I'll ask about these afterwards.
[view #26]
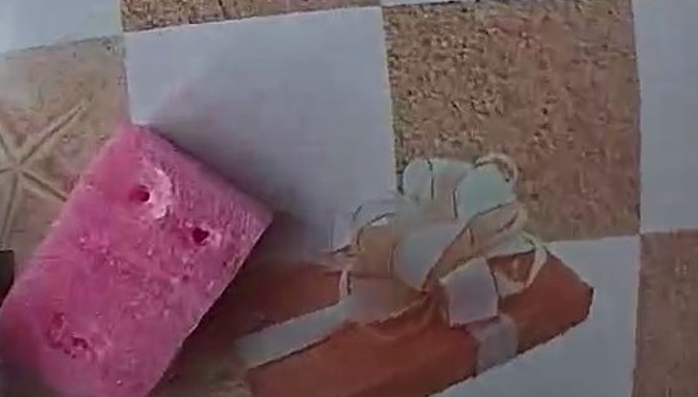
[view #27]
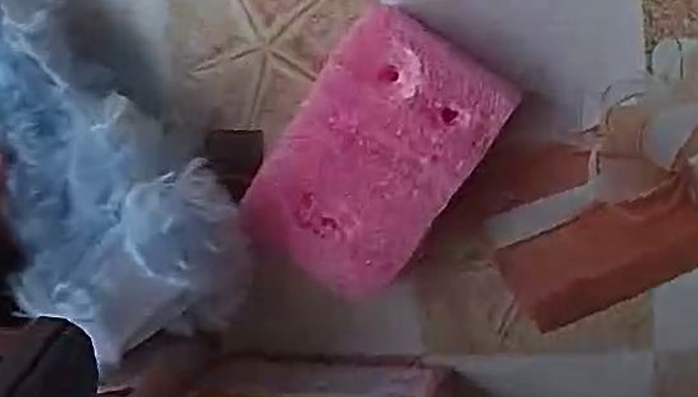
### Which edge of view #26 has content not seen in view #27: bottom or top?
top

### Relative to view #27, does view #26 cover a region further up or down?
up

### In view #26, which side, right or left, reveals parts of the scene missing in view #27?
right

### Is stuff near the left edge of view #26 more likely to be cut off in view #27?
no

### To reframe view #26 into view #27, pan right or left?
left

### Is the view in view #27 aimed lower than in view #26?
yes

